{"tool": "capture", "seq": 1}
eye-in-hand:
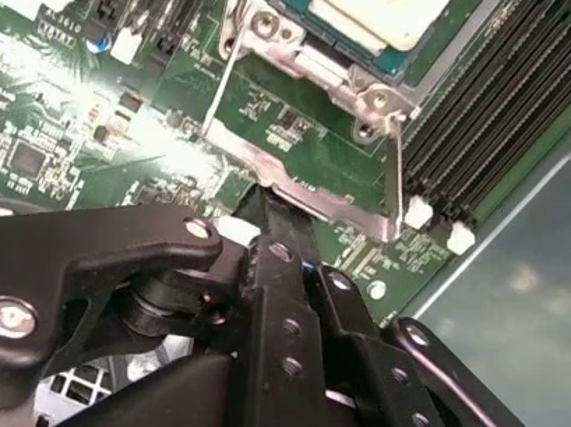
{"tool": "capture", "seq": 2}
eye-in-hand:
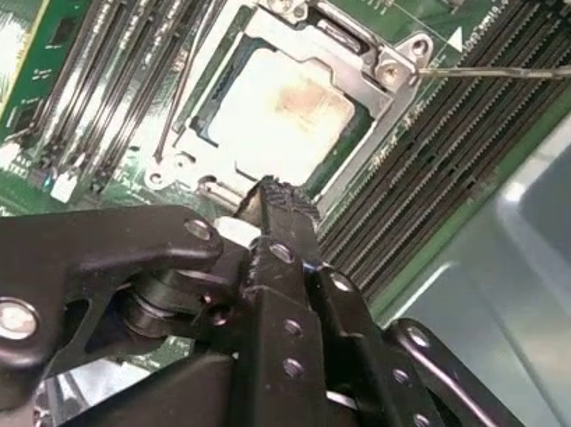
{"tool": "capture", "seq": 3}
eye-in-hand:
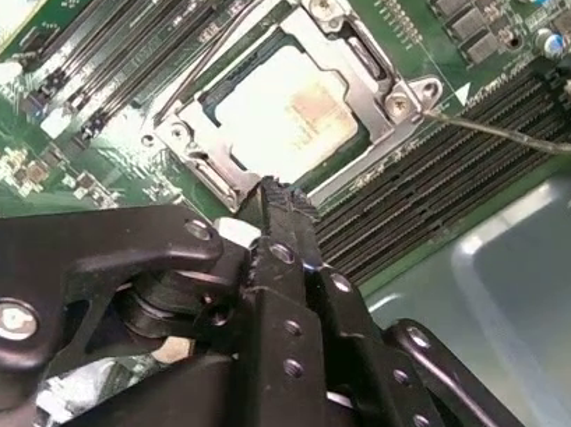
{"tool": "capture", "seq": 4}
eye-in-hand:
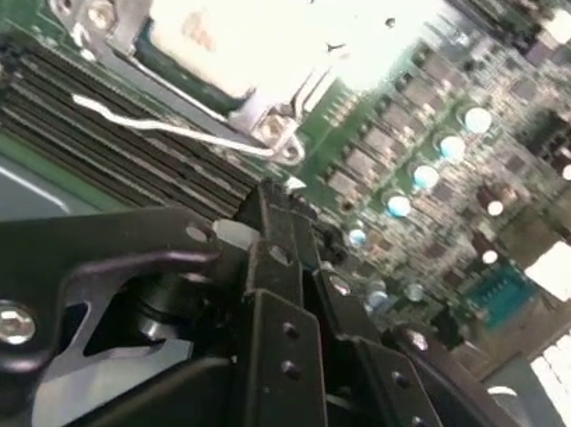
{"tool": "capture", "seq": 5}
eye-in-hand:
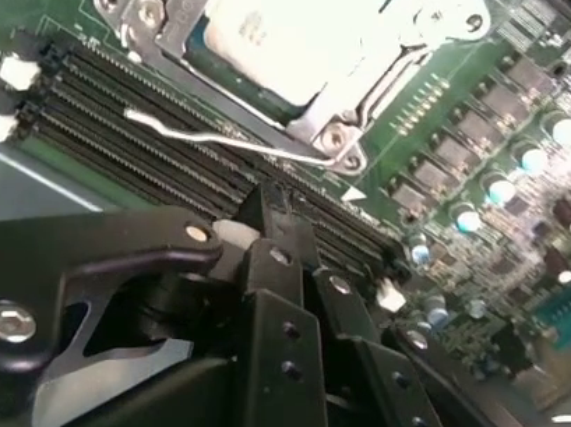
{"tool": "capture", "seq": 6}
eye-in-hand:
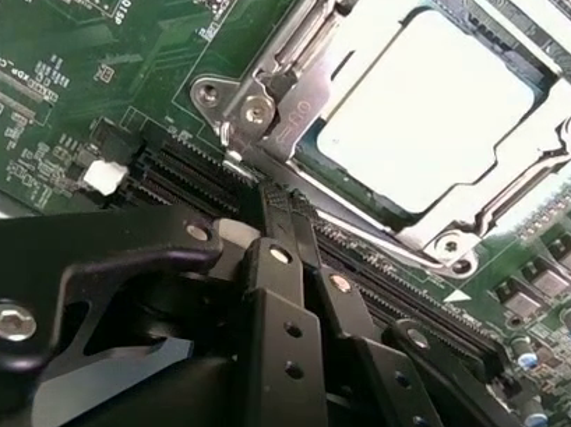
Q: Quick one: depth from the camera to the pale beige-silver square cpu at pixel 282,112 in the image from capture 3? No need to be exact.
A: 21 cm
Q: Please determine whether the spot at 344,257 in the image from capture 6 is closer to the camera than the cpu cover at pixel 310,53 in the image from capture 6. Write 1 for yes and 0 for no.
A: 0
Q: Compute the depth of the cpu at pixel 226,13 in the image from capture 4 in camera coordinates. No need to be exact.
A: 18 cm
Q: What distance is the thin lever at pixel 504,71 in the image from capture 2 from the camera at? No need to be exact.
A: 21 cm
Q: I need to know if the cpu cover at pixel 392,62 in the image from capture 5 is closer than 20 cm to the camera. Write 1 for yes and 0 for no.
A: 1
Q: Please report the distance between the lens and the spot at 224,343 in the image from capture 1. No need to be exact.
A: 10 cm
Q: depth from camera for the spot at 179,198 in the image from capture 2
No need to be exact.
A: 22 cm
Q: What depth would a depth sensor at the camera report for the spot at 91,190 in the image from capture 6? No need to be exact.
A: 14 cm
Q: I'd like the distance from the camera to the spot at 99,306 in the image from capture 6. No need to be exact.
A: 9 cm
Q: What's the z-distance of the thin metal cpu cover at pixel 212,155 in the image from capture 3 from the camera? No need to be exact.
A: 21 cm
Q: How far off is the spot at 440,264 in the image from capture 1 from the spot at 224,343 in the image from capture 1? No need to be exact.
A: 15 cm
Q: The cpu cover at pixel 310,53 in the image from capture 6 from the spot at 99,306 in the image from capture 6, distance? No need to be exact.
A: 8 cm
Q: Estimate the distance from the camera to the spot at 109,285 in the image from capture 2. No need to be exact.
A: 9 cm
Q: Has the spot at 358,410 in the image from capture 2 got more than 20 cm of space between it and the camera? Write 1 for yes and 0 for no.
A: 0
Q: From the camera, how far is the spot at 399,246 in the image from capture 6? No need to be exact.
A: 17 cm
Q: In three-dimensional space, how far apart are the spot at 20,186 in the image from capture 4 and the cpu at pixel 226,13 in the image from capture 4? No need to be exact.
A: 10 cm
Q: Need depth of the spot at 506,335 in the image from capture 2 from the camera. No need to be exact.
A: 19 cm
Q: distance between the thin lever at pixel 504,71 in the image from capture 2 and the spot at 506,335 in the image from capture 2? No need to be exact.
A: 9 cm
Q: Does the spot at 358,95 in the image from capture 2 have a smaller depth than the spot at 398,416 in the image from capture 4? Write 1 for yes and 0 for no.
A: 0
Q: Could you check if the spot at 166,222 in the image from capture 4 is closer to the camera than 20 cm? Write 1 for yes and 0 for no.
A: 1
